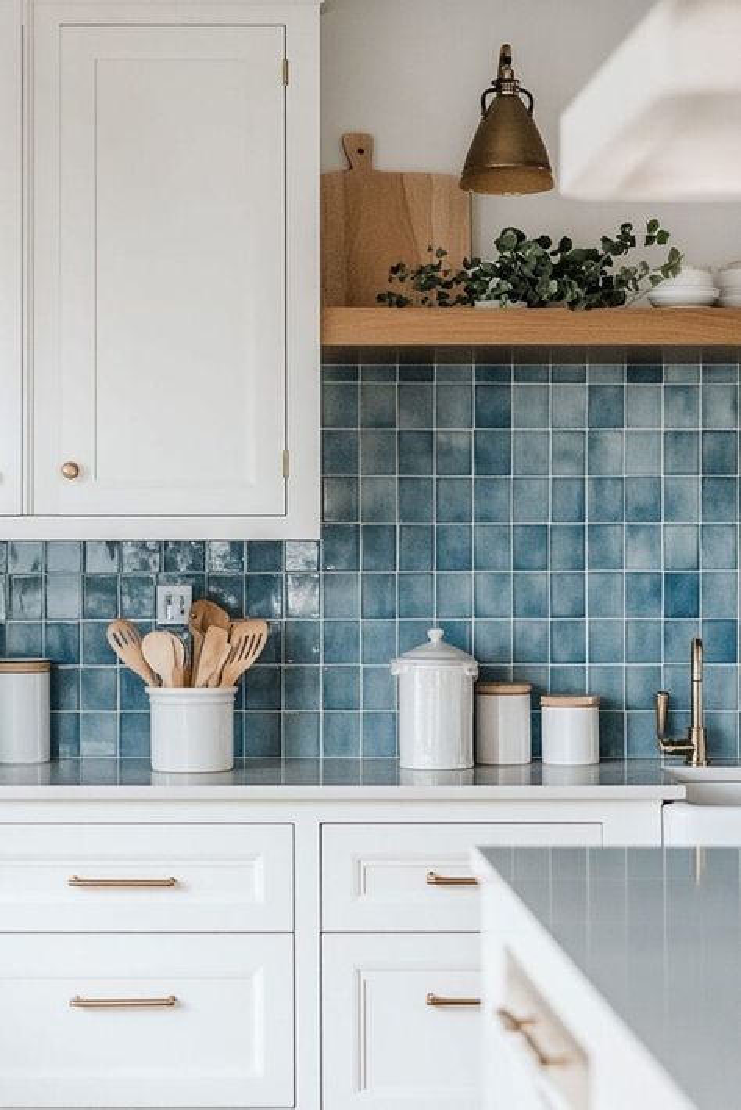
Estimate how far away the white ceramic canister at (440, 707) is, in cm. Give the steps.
Opposite edges: (434, 627), (434, 771)
Real size ≈ 28.8 cm
Apparent size = 771 - 627 = 144 px
Focal length ≈ 1580 px
Depth = focal length × real size / apparent size = 1580 × 28.8 / 144 = 316.0 cm
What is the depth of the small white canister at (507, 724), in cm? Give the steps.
Opposite edges: (503, 682), (503, 766)
Real size ≈ 17.5 cm
Apparent size = 766 - 682 = 84 px
Depth = focal length × real size / apparent size = 1580 × 17.5 / 84 = 329.2 cm
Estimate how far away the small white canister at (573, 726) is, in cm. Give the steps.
Opposite edges: (569, 695), (569, 766)
Real size ≈ 14.6 cm
Apparent size = 766 - 695 = 71 px
Depth = focal length × real size / apparent size = 1580 × 14.6 / 71 = 324.9 cm
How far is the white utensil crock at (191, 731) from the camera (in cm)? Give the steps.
Opposite edges: (149, 730), (234, 730)
Real size ≈ 16.6 cm
Apparent size = 234 - 149 = 85 px
Depth = focal length × real size / apparent size = 1580 × 16.6 / 85 = 308.6 cm
